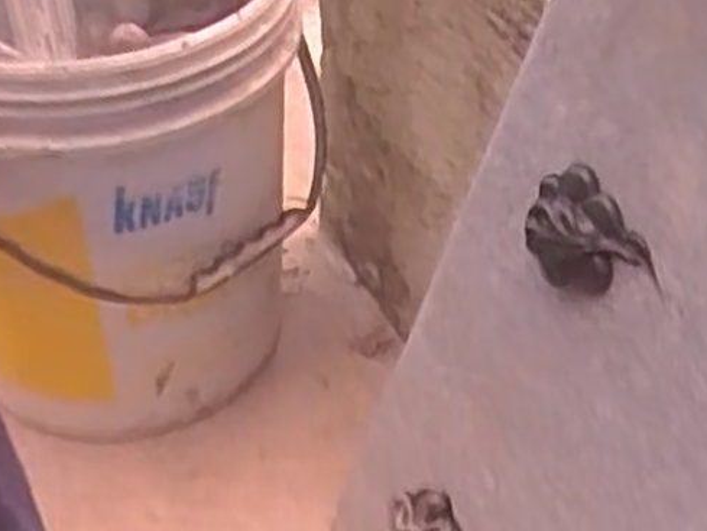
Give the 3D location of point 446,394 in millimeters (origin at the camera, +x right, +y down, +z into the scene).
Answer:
(58, 80, 696)

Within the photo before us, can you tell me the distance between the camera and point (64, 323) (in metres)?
0.790

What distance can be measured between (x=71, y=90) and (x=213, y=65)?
8.8 centimetres

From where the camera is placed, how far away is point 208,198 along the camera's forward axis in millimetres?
756

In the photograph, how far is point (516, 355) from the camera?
2.070ft

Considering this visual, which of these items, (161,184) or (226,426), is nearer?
(161,184)

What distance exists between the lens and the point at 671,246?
1.738 ft

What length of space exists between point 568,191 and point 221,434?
418 mm

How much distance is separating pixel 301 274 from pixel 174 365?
0.208 m

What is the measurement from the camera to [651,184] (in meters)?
0.538

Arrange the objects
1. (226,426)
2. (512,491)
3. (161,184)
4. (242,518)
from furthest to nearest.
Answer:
(226,426) > (242,518) > (161,184) > (512,491)

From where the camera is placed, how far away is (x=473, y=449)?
0.673 metres

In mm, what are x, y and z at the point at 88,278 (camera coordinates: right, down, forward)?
(-172, 8, 728)

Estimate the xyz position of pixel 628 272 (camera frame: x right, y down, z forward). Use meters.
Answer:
(0.137, 0.004, 0.554)

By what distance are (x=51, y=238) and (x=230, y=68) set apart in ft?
0.519

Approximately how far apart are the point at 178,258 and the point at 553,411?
11.73 inches

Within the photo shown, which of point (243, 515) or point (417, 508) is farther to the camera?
point (243, 515)

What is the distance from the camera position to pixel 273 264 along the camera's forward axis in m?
0.850

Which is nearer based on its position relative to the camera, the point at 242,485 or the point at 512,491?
the point at 512,491

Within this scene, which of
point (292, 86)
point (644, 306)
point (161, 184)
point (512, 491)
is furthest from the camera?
point (292, 86)

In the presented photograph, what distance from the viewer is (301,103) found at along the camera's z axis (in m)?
1.149

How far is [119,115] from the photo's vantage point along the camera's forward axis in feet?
2.216

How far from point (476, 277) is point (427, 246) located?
222mm
